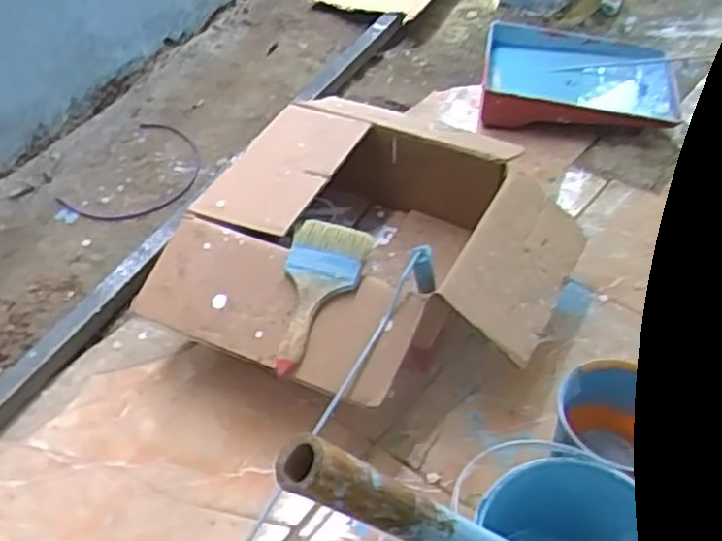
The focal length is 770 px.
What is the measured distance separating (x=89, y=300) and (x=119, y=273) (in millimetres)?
56

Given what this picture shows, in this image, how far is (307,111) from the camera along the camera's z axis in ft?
3.859

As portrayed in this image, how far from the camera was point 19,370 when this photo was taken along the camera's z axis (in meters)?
1.024

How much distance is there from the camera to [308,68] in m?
1.587

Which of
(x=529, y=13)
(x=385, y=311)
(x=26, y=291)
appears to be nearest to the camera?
(x=385, y=311)

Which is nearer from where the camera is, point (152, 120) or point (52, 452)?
point (52, 452)

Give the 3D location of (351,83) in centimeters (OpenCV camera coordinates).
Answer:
(-1.8, -36.6, 151.2)

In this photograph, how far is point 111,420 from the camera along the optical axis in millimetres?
982

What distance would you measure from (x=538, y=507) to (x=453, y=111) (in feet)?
2.807

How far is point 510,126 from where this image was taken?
4.576 feet

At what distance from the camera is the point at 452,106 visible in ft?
4.701

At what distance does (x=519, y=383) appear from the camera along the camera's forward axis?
3.257 ft

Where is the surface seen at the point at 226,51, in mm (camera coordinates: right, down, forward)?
(-282, -460, 1621)

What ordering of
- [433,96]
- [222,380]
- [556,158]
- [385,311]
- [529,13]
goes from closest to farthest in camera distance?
[385,311], [222,380], [556,158], [433,96], [529,13]

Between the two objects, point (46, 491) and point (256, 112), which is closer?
point (46, 491)

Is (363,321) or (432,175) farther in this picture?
(432,175)

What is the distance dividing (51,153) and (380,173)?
653mm

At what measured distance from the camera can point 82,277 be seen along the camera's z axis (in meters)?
1.155

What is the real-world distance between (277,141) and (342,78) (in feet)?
1.397

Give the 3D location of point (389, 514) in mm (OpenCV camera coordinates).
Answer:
(19, 162, 513)

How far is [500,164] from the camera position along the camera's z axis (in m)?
1.097

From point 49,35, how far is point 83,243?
359 millimetres

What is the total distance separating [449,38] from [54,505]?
1.240m
